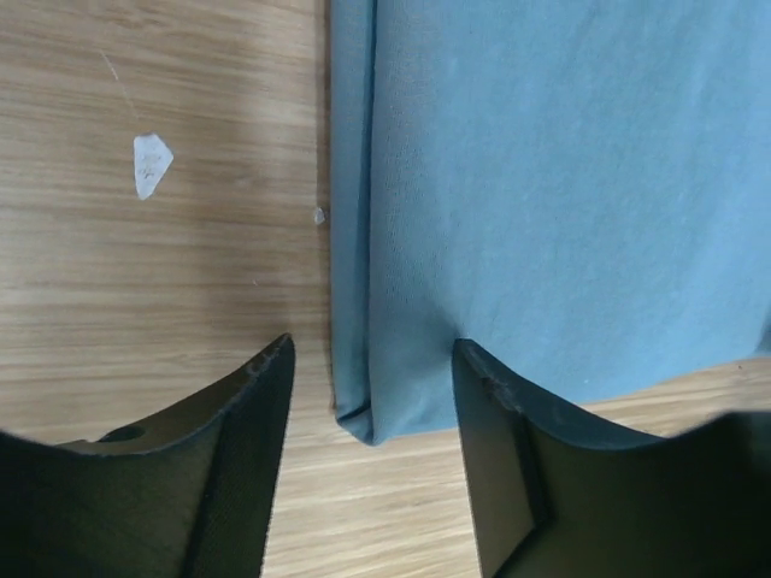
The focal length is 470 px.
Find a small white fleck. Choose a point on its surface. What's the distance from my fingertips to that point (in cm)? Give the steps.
Where the fingertips would meet: at (375, 349), depth ~ 14.9 cm
Small white fleck: at (151, 161), depth ~ 11.9 cm
Forward = object depth - fingertip depth = 11.9 - 14.9 = -3.0 cm
Right of the fingertips ~ -5.7 cm
Down from the fingertips ~ -5.1 cm
Distance = sqrt(forward**2 + right**2 + down**2) = sqrt((-3.0)**2 + (-5.7)**2 + (-5.1)**2) = 8.2 cm
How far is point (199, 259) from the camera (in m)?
0.13
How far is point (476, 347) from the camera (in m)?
0.14
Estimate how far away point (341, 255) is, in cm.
14.2
